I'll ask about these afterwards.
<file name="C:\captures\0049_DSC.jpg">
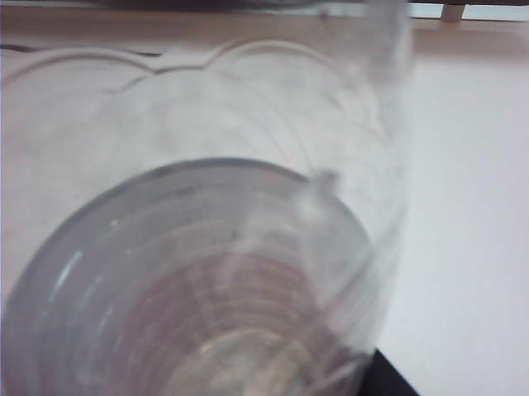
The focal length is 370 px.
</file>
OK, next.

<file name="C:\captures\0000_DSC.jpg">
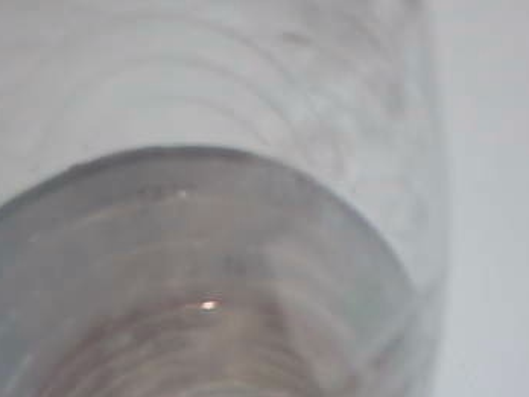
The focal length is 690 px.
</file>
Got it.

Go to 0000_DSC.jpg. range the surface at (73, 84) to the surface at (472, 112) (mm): 179
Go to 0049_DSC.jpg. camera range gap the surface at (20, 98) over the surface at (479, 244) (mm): 154
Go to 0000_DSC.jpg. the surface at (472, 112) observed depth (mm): 282
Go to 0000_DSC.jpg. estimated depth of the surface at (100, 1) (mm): 361
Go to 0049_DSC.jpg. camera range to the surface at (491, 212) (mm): 237
